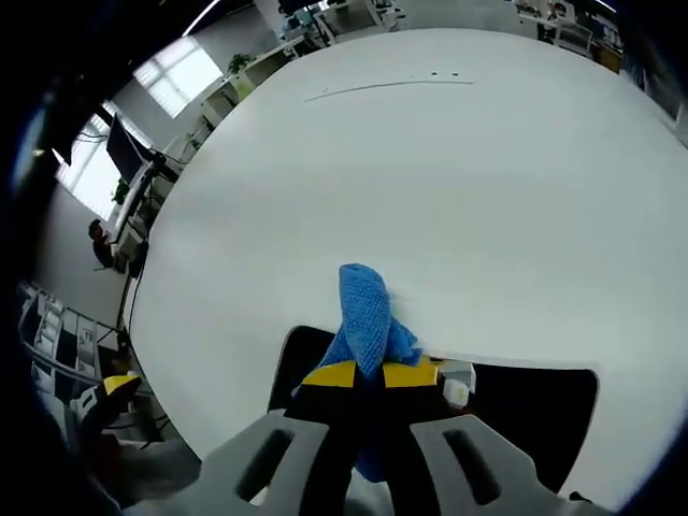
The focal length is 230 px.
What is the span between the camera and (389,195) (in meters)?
0.19

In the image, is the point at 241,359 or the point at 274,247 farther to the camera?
the point at 274,247

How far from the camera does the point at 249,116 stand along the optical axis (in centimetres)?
45.0

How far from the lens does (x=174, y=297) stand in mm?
250

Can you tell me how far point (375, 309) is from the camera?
11.3 centimetres

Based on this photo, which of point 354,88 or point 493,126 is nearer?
point 493,126

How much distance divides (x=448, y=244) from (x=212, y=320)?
239 mm

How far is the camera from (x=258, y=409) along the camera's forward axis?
147mm

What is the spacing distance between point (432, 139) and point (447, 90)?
0.431ft

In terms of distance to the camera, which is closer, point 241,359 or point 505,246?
point 505,246

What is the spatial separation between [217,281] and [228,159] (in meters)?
0.28

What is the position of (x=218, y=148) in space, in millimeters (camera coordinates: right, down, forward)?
(-336, -276, 428)

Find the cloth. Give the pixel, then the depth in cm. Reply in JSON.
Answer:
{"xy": [366, 307], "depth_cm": 11.3}

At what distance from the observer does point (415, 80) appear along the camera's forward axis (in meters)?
0.27

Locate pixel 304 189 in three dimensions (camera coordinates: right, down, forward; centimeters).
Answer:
(-5.4, -7.6, 22.7)

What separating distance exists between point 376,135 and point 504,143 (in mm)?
142

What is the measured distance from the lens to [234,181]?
0.994 ft

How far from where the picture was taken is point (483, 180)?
6.36 inches
